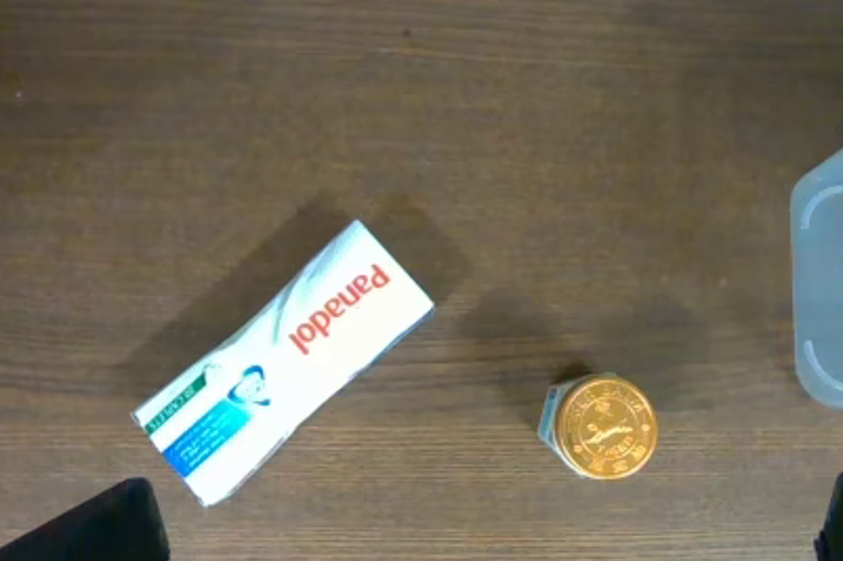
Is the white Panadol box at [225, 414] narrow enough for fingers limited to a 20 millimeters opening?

no

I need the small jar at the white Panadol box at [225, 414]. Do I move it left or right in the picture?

left

